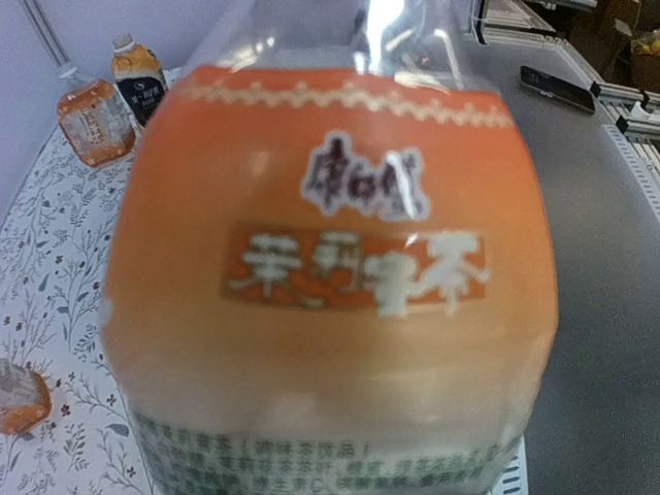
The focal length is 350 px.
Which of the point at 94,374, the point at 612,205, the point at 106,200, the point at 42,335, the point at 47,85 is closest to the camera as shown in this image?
the point at 94,374

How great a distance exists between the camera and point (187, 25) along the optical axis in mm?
654

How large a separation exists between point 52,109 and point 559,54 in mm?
1248

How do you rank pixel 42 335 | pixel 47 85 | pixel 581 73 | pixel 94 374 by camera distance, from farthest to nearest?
pixel 47 85 > pixel 581 73 > pixel 42 335 > pixel 94 374

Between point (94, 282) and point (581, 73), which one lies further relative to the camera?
point (581, 73)

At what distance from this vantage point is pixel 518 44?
25.31 inches

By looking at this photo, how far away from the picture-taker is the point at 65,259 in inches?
17.15

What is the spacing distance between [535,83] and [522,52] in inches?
6.19

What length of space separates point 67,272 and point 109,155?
0.702 ft

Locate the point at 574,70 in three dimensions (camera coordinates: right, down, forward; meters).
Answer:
(0.557, -0.387, 0.589)

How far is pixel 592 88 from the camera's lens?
1.768ft

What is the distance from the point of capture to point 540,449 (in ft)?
0.869

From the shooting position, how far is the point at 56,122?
2.206 feet

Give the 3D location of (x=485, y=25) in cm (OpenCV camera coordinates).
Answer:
(39.1, -53.8, 69.4)

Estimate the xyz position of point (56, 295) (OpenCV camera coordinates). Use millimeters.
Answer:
(-393, 76, 404)

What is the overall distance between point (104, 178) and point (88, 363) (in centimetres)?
31.9

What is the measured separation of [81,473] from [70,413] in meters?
0.077

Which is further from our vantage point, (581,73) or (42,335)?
(581,73)

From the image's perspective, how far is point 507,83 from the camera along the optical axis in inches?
22.03

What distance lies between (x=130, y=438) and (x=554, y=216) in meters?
0.585

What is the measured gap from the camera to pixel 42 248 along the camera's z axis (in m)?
0.452

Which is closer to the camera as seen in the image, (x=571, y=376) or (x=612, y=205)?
(x=571, y=376)

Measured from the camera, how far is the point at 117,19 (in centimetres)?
60.6
